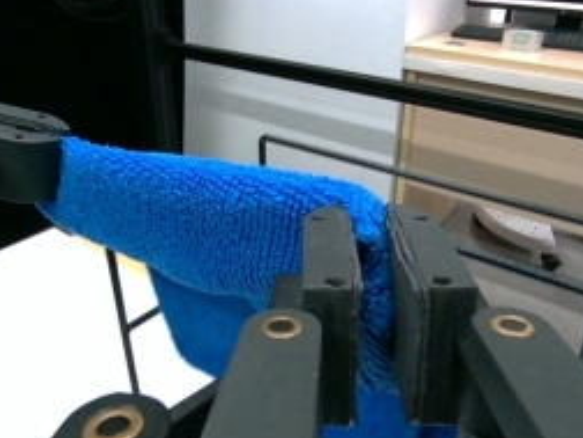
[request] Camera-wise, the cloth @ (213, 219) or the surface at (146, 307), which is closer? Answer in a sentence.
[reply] The nearer to the camera, of the cloth @ (213, 219) and the surface at (146, 307), is the cloth @ (213, 219).
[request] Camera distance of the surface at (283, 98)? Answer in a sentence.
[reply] The surface at (283, 98) lies at roughly 1676 mm from the camera.
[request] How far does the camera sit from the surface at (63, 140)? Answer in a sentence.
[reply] The distance from the camera to the surface at (63, 140) is 174 mm.
